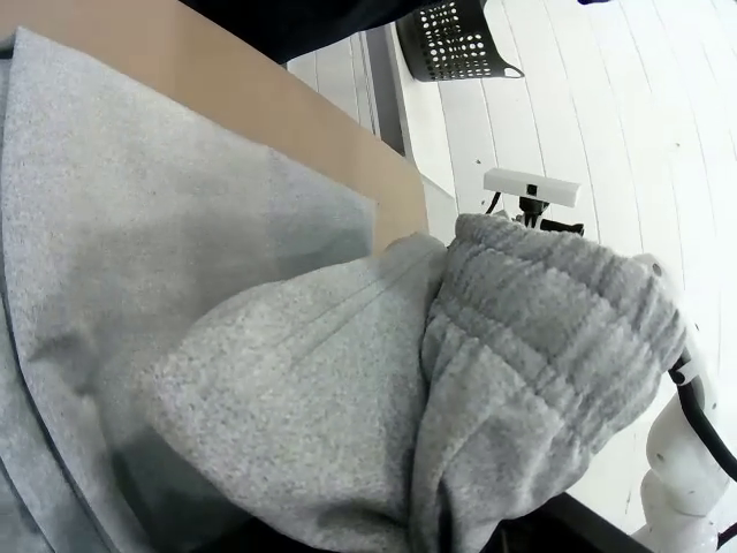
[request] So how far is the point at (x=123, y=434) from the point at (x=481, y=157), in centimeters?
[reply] 165.9 cm or so.
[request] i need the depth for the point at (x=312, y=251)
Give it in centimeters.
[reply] It's roughly 31.5 cm from the lens.
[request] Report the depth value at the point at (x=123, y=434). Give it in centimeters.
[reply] Maybe 14.0 cm.
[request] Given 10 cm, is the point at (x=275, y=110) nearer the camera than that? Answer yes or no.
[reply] no
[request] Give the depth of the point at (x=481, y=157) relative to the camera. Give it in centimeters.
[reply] The camera is 159.3 cm from the point at (x=481, y=157).
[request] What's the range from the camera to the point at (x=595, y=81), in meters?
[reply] Estimated at 1.420 m.
